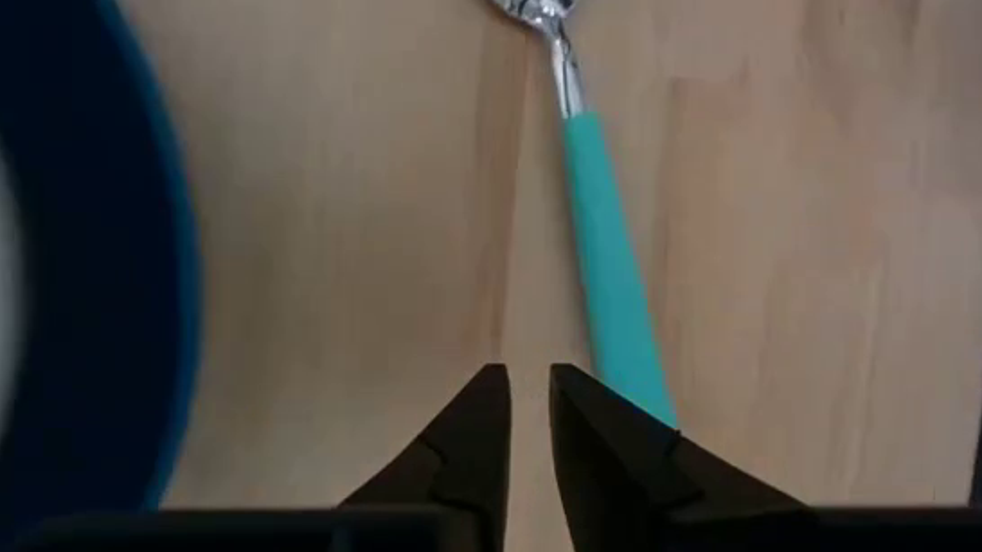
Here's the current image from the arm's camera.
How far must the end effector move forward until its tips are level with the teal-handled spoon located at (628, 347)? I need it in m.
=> Approximately 0.056 m
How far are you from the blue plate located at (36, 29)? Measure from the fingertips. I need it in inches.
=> Approximately 4.0 in
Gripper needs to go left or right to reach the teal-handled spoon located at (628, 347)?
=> Right
